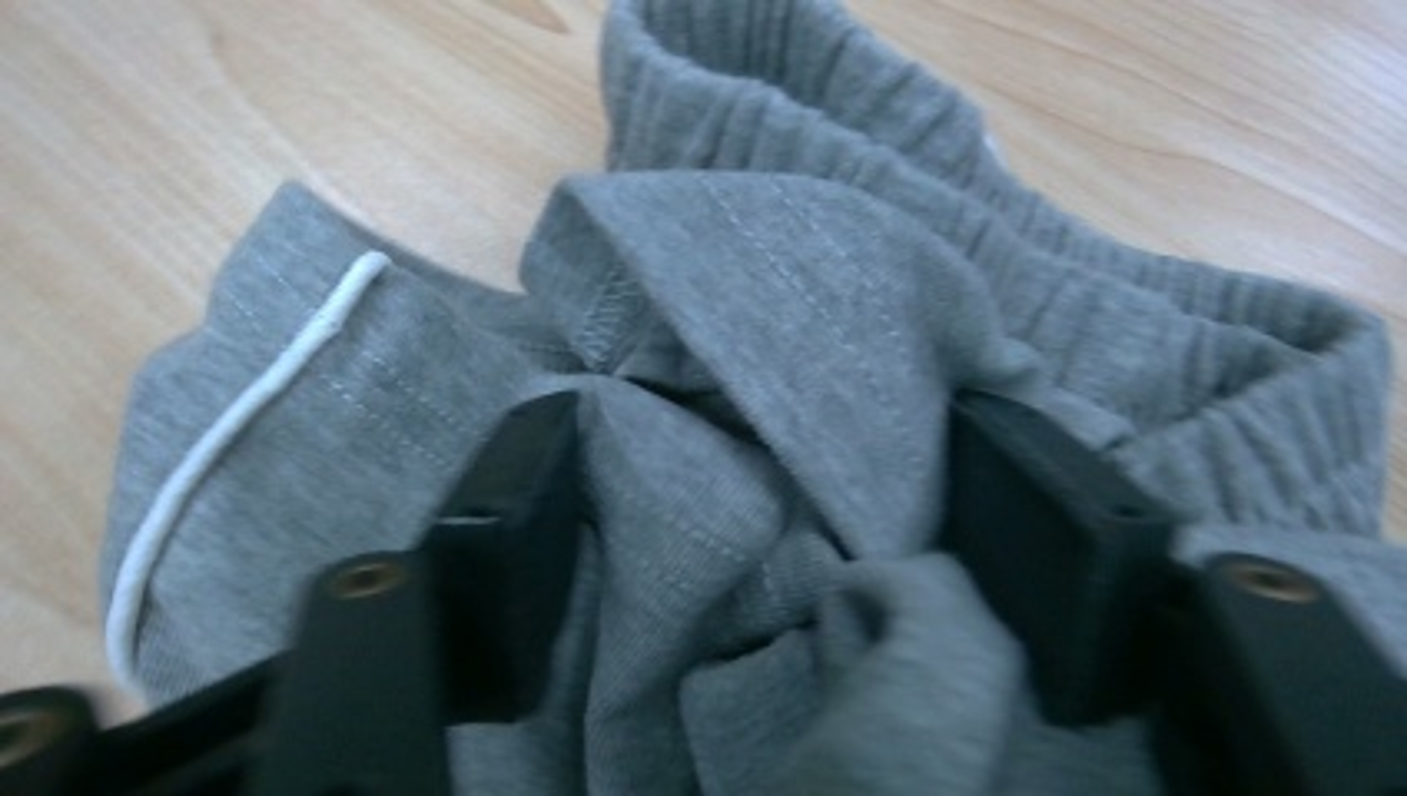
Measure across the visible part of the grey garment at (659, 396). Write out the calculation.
Actual size ≈ 16.0 cm
Edge pixels: (134, 396), (1385, 396)
Size in pixels = 1385 - 134 = 1251 px
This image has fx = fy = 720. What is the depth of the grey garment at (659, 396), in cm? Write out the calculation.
Depth = focal length · actual size / size in pixels = 720 · 16.0 / 1251 = 9.2 cm
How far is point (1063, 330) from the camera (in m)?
0.110
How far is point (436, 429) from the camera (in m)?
0.090
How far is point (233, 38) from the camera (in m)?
0.156
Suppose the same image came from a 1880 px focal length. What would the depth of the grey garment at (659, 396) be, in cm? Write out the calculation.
Depth = focal length · actual size / size in pixels = 1880 · 16.0 / 1251 = 24.0 cm
